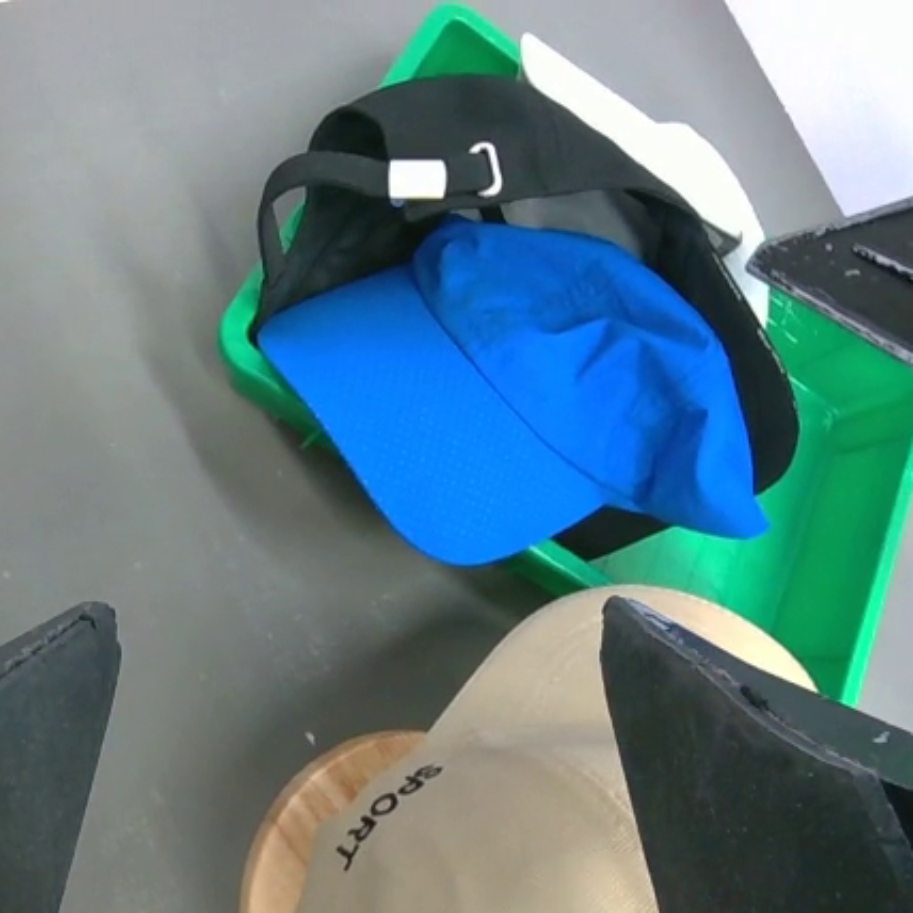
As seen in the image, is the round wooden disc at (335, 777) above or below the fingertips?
below
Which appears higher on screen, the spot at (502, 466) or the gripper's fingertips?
the spot at (502, 466)
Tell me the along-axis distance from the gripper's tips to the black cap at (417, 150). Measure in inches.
~9.0in
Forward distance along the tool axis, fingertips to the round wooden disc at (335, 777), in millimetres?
~71mm
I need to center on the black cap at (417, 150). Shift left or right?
right
